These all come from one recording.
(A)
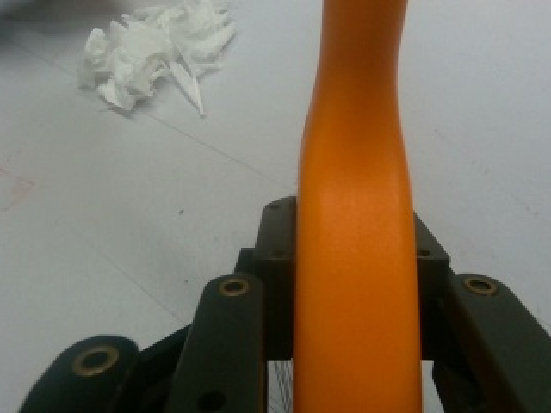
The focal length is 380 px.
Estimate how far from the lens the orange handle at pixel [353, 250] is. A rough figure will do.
about 0.07 metres
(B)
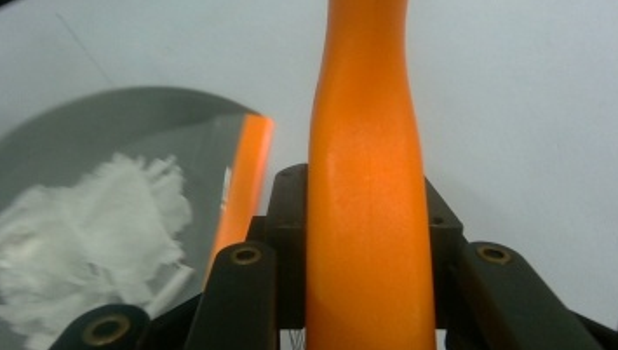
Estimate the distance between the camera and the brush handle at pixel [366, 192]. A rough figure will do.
about 0.08 metres
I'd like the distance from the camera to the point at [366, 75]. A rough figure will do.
about 0.08 metres
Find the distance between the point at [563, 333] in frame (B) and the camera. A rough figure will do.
about 0.05 metres
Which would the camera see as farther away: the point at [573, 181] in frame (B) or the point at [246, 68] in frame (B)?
the point at [246, 68] in frame (B)
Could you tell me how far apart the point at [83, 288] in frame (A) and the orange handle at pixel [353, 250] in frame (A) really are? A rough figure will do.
about 0.18 metres
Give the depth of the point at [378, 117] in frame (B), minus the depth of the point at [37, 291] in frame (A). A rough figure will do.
-0.12 metres
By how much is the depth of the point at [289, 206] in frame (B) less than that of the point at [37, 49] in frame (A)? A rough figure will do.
0.27 metres
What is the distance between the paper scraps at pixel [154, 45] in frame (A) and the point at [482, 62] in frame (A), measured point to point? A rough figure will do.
about 0.24 metres
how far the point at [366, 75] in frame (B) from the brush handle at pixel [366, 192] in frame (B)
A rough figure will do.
about 0.03 metres
